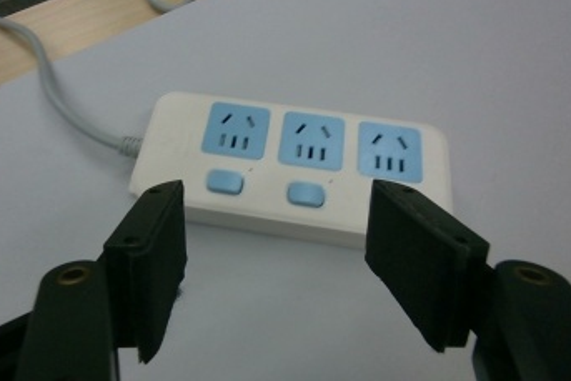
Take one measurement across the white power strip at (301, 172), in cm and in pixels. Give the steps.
True size ≈ 16.5 cm
Opposite edges: (141, 149), (449, 194)
Apparent size = √((449 - 141)² + (194 - 149)²) = 311 px
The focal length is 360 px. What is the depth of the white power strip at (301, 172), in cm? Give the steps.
Distance = focal length · true size / apparent size = 360 · 16.5 / 311 = 19.1 cm
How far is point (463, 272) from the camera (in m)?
0.071
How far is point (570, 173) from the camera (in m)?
0.228
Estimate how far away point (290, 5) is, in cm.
29.1
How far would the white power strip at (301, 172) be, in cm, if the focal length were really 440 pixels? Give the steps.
Distance = focal length · true size / apparent size = 440 · 16.5 / 311 = 23.3 cm
